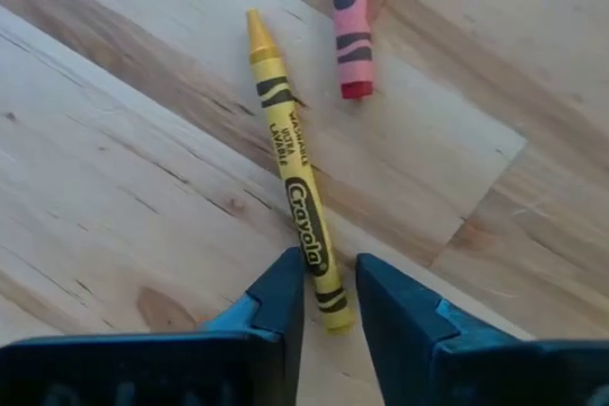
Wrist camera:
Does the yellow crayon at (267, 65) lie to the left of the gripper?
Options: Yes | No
Yes

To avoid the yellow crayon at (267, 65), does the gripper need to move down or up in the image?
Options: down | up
down

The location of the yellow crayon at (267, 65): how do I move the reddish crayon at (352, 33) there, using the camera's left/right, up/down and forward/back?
Left: 2.0 centimetres, down: 0.6 centimetres, forward: 0.5 centimetres.

